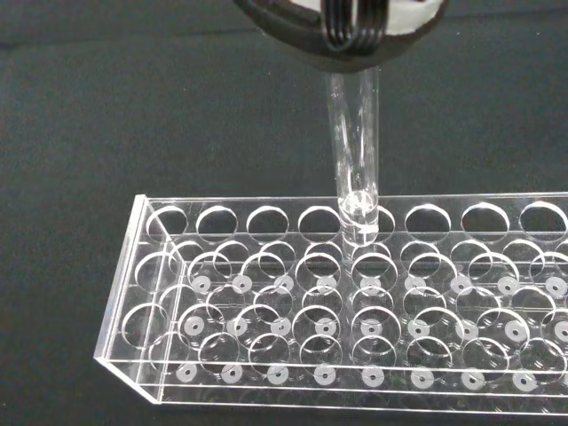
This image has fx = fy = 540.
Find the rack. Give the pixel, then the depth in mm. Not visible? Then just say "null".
(336, 303), 288 millimetres

